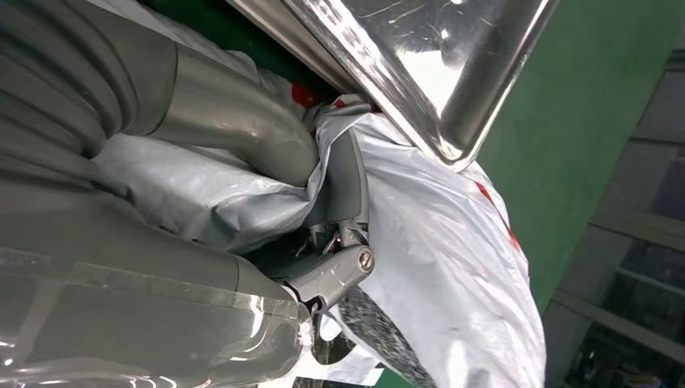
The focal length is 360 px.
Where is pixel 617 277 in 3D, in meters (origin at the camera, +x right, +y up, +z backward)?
(2.160, -0.662, -2.809)

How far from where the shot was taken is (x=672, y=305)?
2.545m

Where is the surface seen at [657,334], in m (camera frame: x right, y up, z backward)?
(2.222, -0.995, -2.528)

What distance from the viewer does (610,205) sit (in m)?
2.961

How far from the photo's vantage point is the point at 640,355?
2.567m

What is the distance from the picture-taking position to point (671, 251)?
2.638 meters

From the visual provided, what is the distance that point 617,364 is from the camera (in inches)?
104.09

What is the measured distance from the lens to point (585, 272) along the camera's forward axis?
2.953m

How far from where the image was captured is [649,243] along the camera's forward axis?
8.943 ft

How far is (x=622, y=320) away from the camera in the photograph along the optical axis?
8.729ft

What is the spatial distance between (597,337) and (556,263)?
2.841m

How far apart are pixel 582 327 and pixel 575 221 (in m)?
2.871

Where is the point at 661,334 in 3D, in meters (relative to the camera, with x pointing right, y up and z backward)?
(2.256, -0.997, -2.535)

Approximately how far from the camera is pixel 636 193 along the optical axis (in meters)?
2.874
